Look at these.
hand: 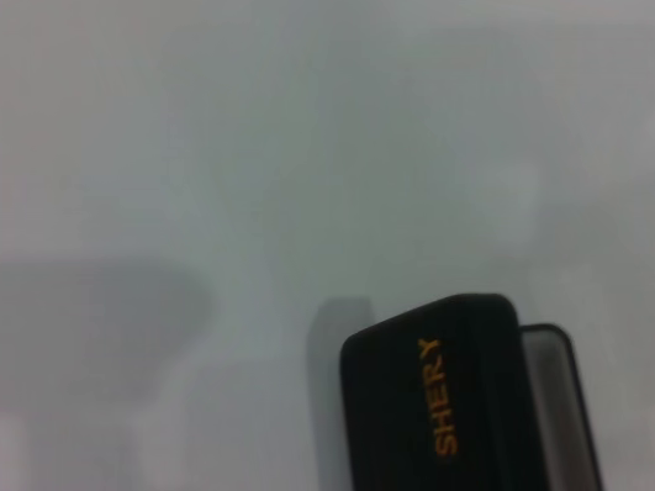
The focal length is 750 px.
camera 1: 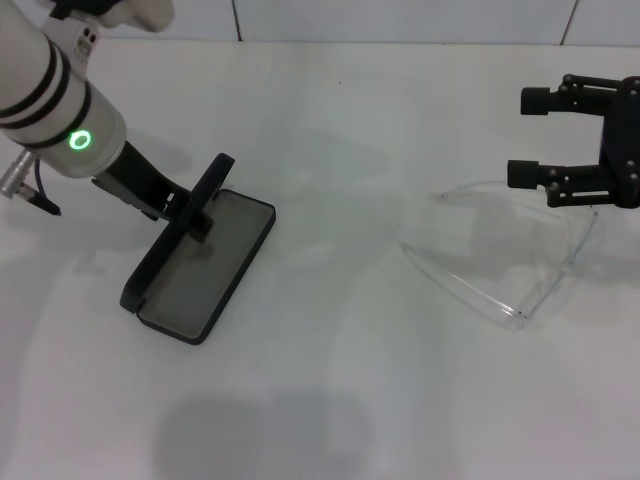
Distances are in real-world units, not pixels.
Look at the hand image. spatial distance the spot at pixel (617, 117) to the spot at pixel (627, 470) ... 5.2 in
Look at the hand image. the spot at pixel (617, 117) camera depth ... 11.7 in
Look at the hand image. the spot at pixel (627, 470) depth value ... 10.1 in
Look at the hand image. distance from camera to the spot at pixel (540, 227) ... 11.0 in
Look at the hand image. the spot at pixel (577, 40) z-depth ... 12.0 in
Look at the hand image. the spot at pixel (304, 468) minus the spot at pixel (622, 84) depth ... -2.1 in
